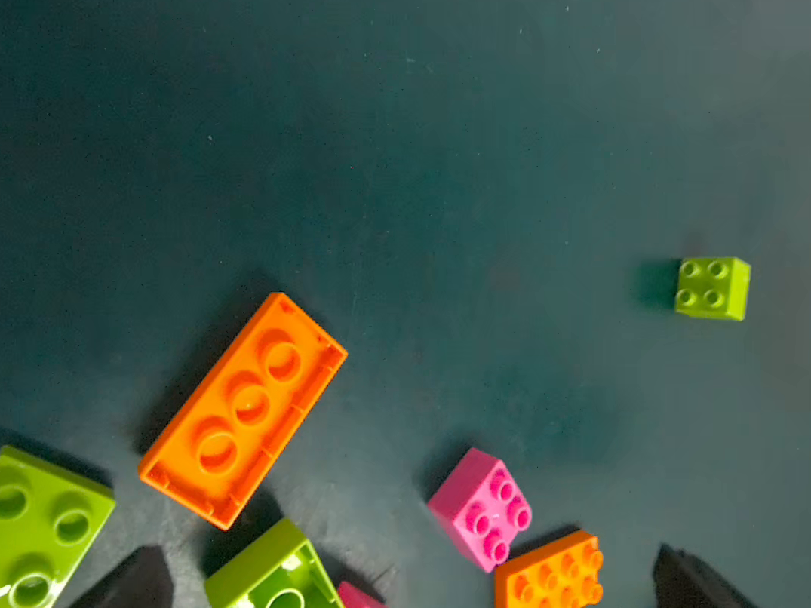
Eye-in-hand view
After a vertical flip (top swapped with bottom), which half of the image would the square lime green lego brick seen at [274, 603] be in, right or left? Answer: left
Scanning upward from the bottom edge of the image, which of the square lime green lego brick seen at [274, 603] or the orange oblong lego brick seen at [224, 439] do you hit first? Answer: the square lime green lego brick
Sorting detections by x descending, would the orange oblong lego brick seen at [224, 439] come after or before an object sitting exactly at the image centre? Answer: after
